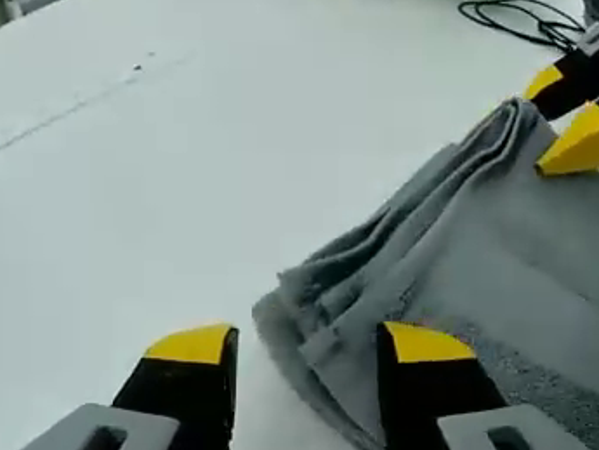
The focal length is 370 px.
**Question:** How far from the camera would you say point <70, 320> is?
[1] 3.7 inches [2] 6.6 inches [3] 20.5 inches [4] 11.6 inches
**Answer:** 2

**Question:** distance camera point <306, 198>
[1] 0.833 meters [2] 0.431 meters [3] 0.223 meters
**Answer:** 3

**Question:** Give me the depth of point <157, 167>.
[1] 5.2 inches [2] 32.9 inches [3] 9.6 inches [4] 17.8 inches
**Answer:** 3

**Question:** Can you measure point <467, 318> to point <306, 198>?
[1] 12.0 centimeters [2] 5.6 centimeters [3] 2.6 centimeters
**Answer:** 1

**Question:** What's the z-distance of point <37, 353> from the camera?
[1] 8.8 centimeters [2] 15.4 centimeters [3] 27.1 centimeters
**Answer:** 2

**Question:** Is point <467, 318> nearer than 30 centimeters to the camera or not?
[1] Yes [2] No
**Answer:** 1

